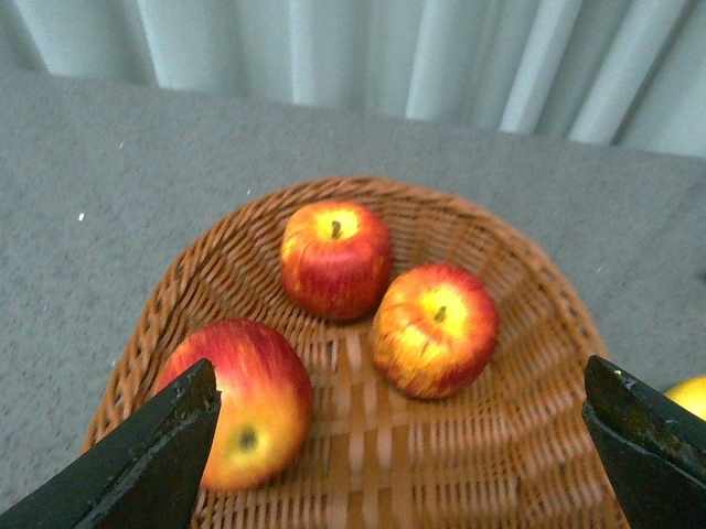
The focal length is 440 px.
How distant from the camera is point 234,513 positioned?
0.217m

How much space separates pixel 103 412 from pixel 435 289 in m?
0.167

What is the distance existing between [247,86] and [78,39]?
0.196 m

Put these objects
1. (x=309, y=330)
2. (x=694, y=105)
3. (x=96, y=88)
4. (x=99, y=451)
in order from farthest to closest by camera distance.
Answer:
(x=96, y=88), (x=694, y=105), (x=309, y=330), (x=99, y=451)

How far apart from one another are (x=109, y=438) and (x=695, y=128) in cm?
59.6

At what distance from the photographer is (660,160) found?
48.0cm

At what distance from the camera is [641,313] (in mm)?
330

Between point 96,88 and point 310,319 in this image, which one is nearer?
point 310,319

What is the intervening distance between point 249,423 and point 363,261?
0.105 m

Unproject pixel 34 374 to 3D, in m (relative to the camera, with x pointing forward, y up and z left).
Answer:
(0.272, -0.064, 0.198)

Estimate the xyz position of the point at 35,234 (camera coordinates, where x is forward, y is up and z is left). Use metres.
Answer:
(0.354, 0.030, 0.257)

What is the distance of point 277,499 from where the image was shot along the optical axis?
22.1cm

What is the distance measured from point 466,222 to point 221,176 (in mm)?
240

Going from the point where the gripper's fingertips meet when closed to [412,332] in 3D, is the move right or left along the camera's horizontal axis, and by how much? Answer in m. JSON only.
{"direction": "right", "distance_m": 0.021}

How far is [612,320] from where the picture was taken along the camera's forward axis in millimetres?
324

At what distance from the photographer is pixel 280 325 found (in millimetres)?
290

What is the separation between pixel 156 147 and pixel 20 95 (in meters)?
0.211

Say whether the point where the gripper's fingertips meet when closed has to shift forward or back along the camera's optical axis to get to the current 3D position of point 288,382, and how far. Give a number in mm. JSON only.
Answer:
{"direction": "forward", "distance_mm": 93}

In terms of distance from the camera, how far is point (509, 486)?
229mm

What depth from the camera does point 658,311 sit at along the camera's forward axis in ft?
1.089

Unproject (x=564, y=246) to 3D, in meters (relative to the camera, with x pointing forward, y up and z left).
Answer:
(0.376, 0.021, -0.182)

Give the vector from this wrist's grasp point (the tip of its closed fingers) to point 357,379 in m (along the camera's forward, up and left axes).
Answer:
(0.165, -0.044, 0.006)

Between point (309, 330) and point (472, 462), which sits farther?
point (309, 330)

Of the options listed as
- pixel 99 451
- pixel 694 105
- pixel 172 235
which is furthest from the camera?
pixel 694 105

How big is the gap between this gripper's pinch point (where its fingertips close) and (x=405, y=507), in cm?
15.6

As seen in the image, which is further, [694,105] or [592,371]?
[694,105]

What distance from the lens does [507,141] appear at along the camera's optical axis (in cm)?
49.2
